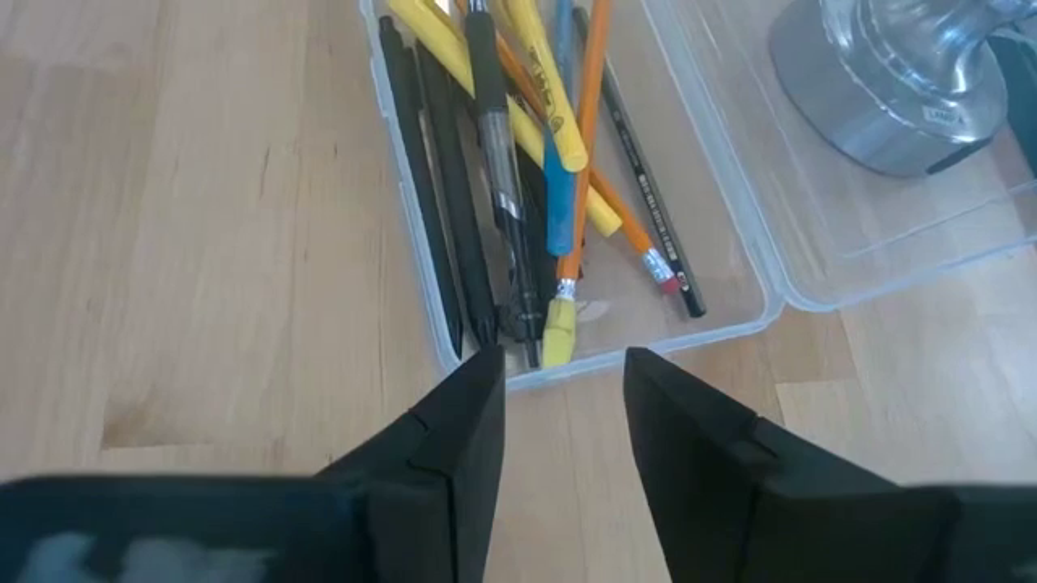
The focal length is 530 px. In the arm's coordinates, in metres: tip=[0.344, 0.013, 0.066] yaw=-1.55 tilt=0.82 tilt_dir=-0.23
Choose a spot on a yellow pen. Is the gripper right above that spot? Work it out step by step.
Yellow pen: at (530, 31)
Where the gripper would land: (489, 440)
Gap right in the picture ≈ 0.000 m
Gap up in the picture ≈ 0.136 m
Picture right, in the arm's axes = (cos(yaw), sin(yaw)) = (cos(-1.55), sin(-1.55)) = (0.021, -1.000)
Picture up, in the arm's axes = (-sin(yaw), cos(yaw)) = (1.000, 0.021)
Move = gap right × picture right + gap up × picture up = 0.000 × (0.021, -1.000) + 0.136 × (1.000, 0.021) = (0.136, 0.003) m
Goal = tip + move = (0.344, 0.013) + (0.136, 0.003) = (0.480, 0.016) m
Distance to move = √(0.136² + 0.003²) = 0.136 m
Lined up (within 0.02 m)? 0.136 ≥ 0.02, so no
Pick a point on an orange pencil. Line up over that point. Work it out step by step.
Orange pencil: at (559, 331)
Where the gripper would land: (489, 440)
Gap right in the picture ≈ 0.021 m
Gap up in the picture ≈ 0.036 m
Picture right, in the arm's axes = (cos(yaw), sin(yaw)) = (cos(-1.55), sin(-1.55)) = (0.021, -1.000)
Picture up, in the arm's axes = (-sin(yaw), cos(yaw)) = (1.000, 0.021)
Move = gap right × picture right + gap up × picture up = 0.021 × (0.021, -1.000) + 0.036 × (1.000, 0.021) = (0.036, -0.020) m
Goal = tip + move = (0.344, 0.013) + (0.036, -0.020) = (0.380, -0.007) m
Distance to move = √(0.036² + (-0.020)²) = 0.041 m
Already lined up (within 0.02 m)? 0.041 ≥ 0.02, so no
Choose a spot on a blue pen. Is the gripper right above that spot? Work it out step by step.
Blue pen: at (559, 177)
Where the gripper would land: (489, 440)
Gap right in the picture ≈ 0.016 m
Gap up in the picture ≈ 0.089 m
Picture right, in the arm's axes = (cos(yaw), sin(yaw)) = (cos(-1.55), sin(-1.55)) = (0.021, -1.000)
Picture up, in the arm's axes = (-sin(yaw), cos(yaw)) = (1.000, 0.021)
Move = gap right × picture right + gap up × picture up = 0.016 × (0.021, -1.000) + 0.089 × (1.000, 0.021) = (0.089, -0.014) m
Goal = tip + move = (0.344, 0.013) + (0.089, -0.014) = (0.433, -0.001) m
Distance to move = √(0.089² + (-0.014)²) = 0.090 m
Lined up (within 0.02 m)? 0.090 ≥ 0.02, so no
